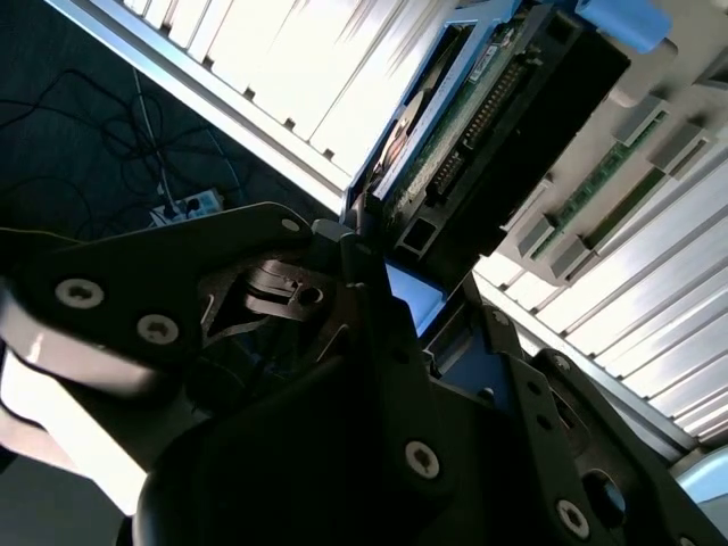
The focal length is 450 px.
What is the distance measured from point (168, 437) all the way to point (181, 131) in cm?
134.3

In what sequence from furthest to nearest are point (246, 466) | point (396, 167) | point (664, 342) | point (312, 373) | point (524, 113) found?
point (664, 342)
point (396, 167)
point (524, 113)
point (312, 373)
point (246, 466)

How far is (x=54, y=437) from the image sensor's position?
0.071m

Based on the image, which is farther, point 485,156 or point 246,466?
point 485,156

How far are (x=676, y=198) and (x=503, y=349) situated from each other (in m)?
0.335

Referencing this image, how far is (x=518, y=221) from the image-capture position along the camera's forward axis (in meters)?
0.369

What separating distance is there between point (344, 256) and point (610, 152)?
30.5 cm

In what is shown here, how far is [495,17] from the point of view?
0.423ft

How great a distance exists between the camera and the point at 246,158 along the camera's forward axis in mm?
1266

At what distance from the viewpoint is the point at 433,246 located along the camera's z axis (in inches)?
5.08

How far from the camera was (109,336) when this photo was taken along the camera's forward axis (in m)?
0.065

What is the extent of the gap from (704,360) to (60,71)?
5.013 ft

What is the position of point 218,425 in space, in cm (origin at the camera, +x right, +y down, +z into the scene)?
(-2.1, 2.2, 6.4)

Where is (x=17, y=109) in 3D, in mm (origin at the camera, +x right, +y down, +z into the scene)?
(-989, -462, 1276)

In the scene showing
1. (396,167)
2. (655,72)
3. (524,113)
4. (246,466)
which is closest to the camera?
(246,466)

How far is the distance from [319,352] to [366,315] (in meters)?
0.019

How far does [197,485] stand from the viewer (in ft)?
0.184

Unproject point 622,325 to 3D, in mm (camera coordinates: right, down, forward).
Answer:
(244, 52, 419)

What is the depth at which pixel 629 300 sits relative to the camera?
406 millimetres

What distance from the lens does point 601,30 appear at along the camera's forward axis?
10.5 centimetres

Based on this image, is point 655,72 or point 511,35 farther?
point 655,72

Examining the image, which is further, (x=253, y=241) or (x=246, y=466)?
(x=253, y=241)

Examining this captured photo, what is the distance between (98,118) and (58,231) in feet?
1.387
